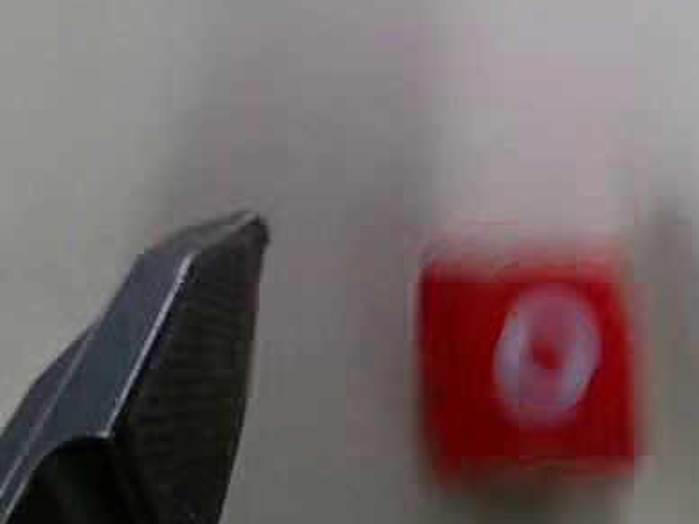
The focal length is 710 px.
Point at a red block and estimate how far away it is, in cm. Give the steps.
Position in the image: (525, 335)
Edges: (421, 368), (631, 357)
Size in pixels = sqrt((631 - 421)^2 + (368 - 357)^2) = 210 px
Physical size ≈ 2.8 cm
Depth = focal length * physical size / size in pixels = 710 * 2.8 / 210 = 9.5 cm
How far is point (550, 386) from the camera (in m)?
0.091
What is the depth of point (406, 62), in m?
0.129
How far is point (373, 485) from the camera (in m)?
0.097
